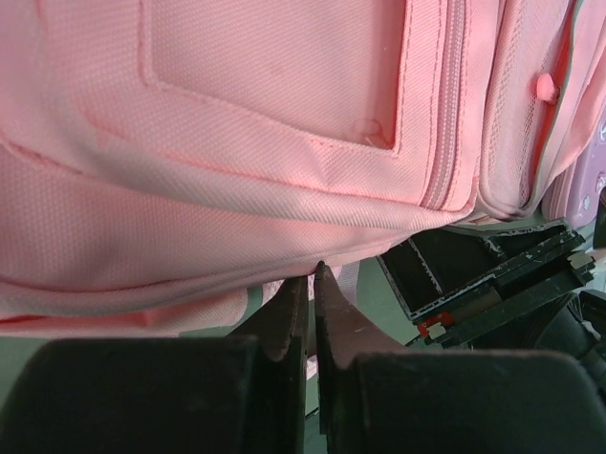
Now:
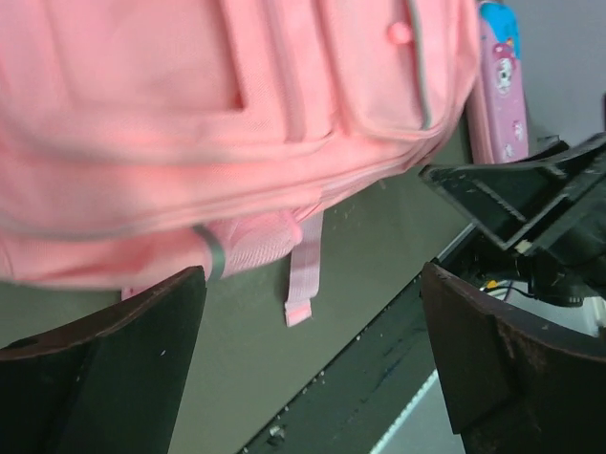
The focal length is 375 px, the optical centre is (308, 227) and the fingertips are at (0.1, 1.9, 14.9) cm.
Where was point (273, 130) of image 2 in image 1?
[413, 185]
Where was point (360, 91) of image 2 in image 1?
[496, 151]
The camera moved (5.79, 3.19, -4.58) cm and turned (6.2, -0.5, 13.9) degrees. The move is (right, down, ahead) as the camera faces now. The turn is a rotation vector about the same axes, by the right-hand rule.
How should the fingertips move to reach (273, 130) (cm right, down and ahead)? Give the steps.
Same point in image 1: (413, 185)
Lens distortion: small
With the camera's turn undone = (413, 185) rotated by (-6.2, 0.5, -13.9) degrees = (407, 201)
Disparity in x = 407 - 273 = 134 px
Pixels from centre = 407 - 308 = 99 px
Depth = (focal length * move right - pixels from centre * move ahead) / disparity = (375 * 5.79 - 99 * (-4.58)) / 134 = (2171.25 - (-453.42)) / 134 = 2624.67 / 134 = 19.6 cm
Right of the camera = (x - centre x) * depth / focal length = (273 - 308) * 19.6 / 375 = -1.8 cm
Down from the camera = (y - centre y) * depth / focal length = (130 - 227) * 19.6 / 375 = -5.1 cm
From the fingertips = (right, down, depth) - fingertips = (-1.8, -5.1, 19.6) - (0.1, 1.9, 14.9) = (-1.9, -7.0, 4.7) cm
Would closing now pinch that exact spot? no
